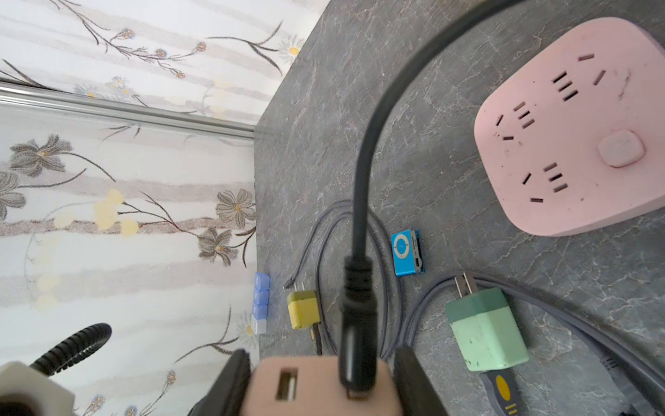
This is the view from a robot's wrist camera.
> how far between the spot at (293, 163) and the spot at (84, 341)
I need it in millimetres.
about 471 mm
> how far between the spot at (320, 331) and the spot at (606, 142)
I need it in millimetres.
about 398 mm
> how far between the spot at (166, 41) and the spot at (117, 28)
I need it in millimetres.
about 81 mm
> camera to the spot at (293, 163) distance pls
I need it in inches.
about 23.4 in
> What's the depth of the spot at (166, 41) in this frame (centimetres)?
about 58.8 cm
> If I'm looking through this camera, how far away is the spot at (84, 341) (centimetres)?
about 14.7 cm
